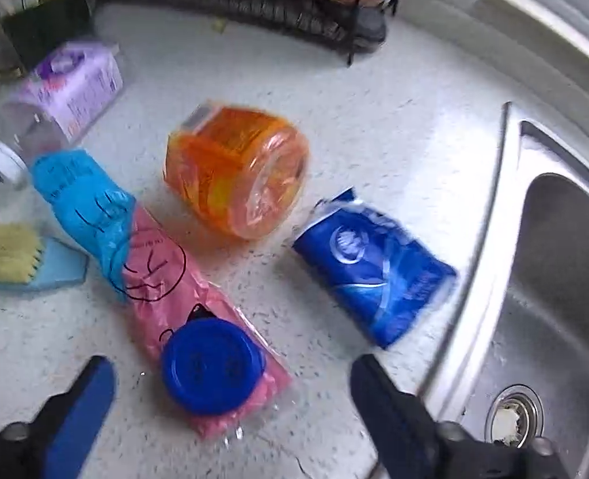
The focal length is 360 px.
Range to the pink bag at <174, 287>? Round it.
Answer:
About 0.16 m from the camera.
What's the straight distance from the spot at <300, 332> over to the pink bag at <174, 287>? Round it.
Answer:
Approximately 0.06 m.
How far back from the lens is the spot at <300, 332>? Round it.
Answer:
The depth is 0.17 m.
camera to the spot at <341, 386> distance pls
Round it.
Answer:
About 0.16 m.
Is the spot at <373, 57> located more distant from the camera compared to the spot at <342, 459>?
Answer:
yes
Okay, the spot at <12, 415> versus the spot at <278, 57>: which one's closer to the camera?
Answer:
I'd say the spot at <12, 415>.
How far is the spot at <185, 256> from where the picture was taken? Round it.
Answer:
That's 0.16 m.
